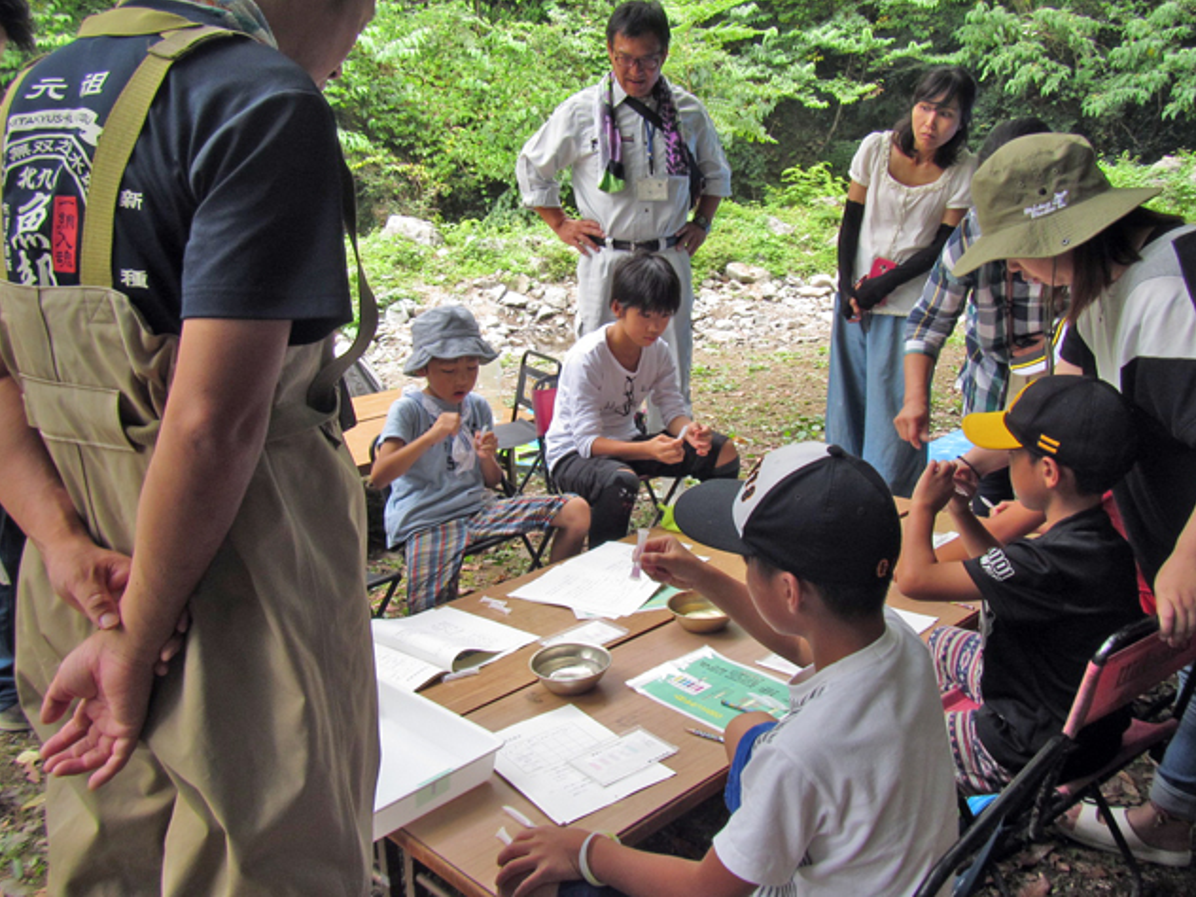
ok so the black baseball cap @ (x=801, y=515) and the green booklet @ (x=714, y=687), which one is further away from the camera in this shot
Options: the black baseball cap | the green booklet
the green booklet

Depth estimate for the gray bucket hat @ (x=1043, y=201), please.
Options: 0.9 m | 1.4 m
1.4 m

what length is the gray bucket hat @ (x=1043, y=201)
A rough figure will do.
0.3 m.

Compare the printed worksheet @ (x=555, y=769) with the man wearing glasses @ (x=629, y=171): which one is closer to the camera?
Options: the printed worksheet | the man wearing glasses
the printed worksheet

